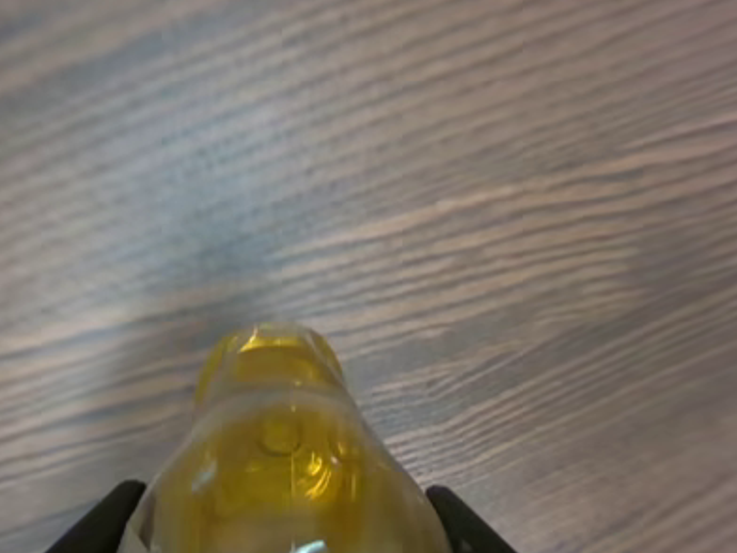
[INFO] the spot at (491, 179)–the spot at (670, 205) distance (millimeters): 90
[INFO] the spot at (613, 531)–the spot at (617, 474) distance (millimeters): 26
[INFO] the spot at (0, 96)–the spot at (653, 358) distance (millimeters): 306
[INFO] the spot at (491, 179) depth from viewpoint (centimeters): 28.2
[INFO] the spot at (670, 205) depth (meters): 0.308
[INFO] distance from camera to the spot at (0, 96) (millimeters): 224
